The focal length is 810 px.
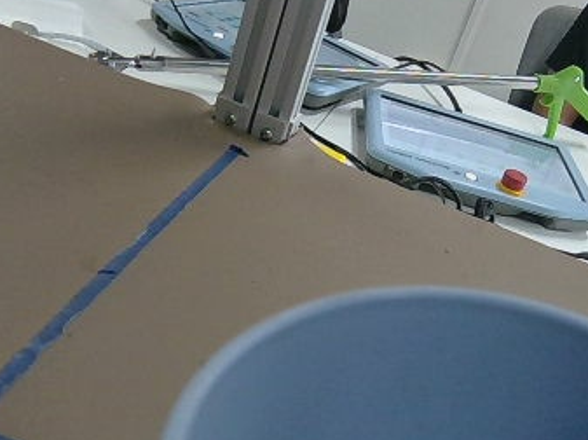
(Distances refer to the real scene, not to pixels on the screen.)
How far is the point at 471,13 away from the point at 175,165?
203.6cm

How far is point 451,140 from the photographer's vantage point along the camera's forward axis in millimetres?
1016

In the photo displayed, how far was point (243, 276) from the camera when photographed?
509 mm

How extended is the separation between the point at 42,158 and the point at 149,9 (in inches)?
27.14

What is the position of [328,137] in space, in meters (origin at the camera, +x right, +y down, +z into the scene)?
(0.042, -0.100, 0.972)

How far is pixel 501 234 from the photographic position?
66.4cm

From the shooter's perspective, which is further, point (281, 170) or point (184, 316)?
point (281, 170)

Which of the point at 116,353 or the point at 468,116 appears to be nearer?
the point at 116,353

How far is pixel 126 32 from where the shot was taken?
109.2 centimetres

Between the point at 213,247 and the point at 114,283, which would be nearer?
the point at 114,283

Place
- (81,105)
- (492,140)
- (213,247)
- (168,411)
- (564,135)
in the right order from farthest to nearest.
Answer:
(564,135), (492,140), (81,105), (213,247), (168,411)

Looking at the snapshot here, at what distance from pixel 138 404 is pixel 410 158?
601mm

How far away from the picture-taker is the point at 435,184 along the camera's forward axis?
0.900m

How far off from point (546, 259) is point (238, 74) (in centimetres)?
29.3

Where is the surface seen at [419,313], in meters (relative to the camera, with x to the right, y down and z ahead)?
(0.027, 0.020, 0.172)

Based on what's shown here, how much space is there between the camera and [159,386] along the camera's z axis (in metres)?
0.407

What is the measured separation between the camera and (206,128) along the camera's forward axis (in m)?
0.670

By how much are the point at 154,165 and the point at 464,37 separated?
2062 mm

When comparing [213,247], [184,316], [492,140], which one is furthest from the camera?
[492,140]

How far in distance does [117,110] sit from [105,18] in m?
0.511

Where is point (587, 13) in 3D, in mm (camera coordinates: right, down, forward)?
(542, -383, 1462)

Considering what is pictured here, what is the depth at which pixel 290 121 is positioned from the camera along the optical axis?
2.168ft

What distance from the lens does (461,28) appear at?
8.109ft
